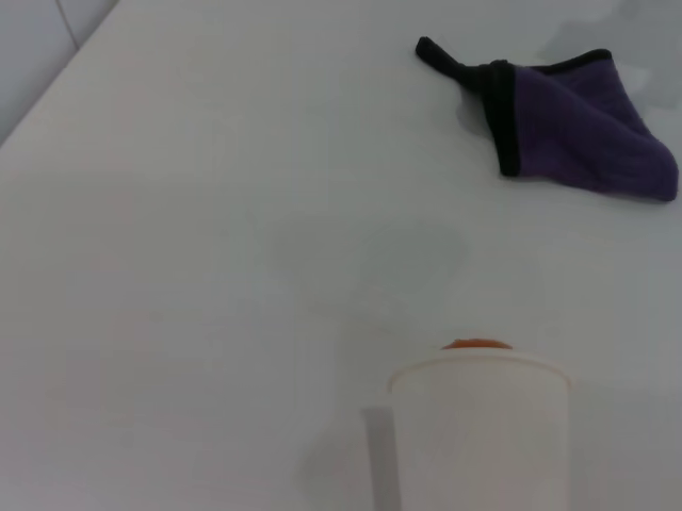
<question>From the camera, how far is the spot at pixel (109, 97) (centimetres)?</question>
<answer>Its depth is about 45.5cm.</answer>
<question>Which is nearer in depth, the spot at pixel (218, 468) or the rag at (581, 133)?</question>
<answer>The spot at pixel (218, 468).</answer>
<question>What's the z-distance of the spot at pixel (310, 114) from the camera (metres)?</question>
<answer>It's roughly 0.431m from the lens.</answer>
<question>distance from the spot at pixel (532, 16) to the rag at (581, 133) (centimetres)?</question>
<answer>Just about 15.5cm.</answer>
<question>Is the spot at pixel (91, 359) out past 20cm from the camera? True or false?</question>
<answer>True</answer>
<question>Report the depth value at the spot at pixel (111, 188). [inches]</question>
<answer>About 15.7in from the camera.</answer>
